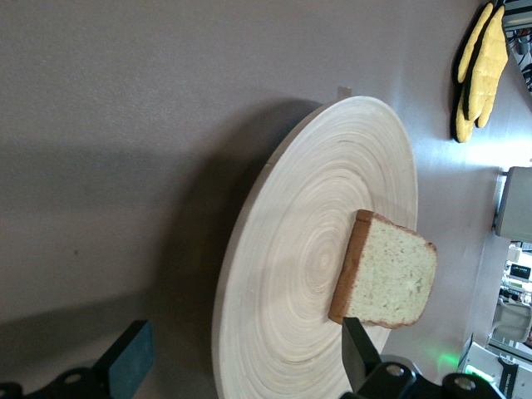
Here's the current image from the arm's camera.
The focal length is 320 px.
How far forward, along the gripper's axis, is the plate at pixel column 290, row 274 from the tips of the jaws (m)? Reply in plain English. Only counting the approach direction, the plate at pixel column 290, row 274 is forward of the fingertip plane by 0.11 metres.
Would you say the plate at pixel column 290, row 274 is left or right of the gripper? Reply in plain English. The lateral correction needed for the plate at pixel column 290, row 274 is to the right.
